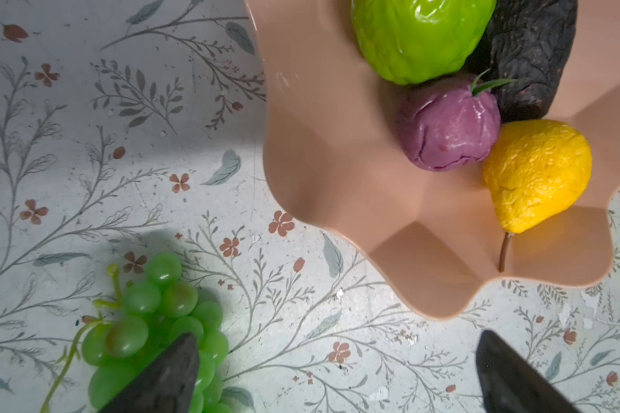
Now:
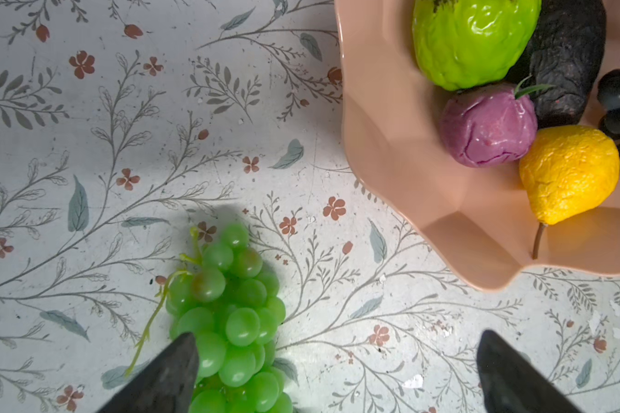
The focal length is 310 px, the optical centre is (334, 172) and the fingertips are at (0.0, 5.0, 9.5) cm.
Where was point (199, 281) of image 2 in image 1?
[114, 334]
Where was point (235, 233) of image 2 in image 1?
[163, 266]
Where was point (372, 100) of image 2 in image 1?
[307, 103]
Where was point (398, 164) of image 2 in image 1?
[344, 175]
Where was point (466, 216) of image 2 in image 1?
[425, 227]
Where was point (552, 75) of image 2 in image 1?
[516, 62]
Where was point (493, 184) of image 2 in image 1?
[456, 186]
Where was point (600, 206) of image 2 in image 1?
[569, 208]
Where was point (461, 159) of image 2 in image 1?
[418, 163]
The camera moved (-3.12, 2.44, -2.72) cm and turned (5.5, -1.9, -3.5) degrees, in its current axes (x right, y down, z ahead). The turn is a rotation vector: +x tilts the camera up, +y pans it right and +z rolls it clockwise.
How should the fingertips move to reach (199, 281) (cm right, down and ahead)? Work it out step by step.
Same point in image 1: (114, 334)
Lens distortion: small
Corrected for the turn = (114, 334) rotated by (-5.5, 1.9, 3.5) degrees = (107, 355)
Shift in x = 107 - 199 = -92 px
Pixels from centre = 107 - 334 = -227 px
Depth = (focal length * move right - pixels from centre * move ahead) / shift = (310 * (-3.12) - (-227) * (-2.72)) / (-92) = (-967.2 - 617.44) / (-92) = -1584.64 / (-92) = 17.2 cm
Right of the camera ≈ -7.5 cm
Down from the camera ≈ 5.7 cm
Offset = (right, down, depth) - fingertips = (-7.5, 5.7, 17.2) - (0.0, 5.0, 9.5) = (-7.5, 0.7, 7.7) cm
Between the fingers? no
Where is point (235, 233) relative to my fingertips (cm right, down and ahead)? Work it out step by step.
Same point in image 1: (163, 266)
Lens distortion: small
Corrected for the turn = (163, 266) rotated by (-5.5, 1.9, 3.5) degrees = (165, 287)
Shift in x = 165 - 235 = -70 px
Pixels from centre = 165 - 334 = -169 px
Depth = (focal length * move right - pixels from centre * move ahead) / shift = (310 * (-3.12) - (-169) * (-2.72)) / (-70) = (-967.2 - 459.68) / (-70) = -1426.88 / (-70) = 20.4 cm
Right of the camera ≈ -6.5 cm
Down from the camera ≈ 3.8 cm
Offset = (right, down, depth) - fingertips = (-6.5, 3.8, 20.4) - (0.0, 5.0, 9.5) = (-6.5, -1.2, 10.9) cm
Between the fingers? no
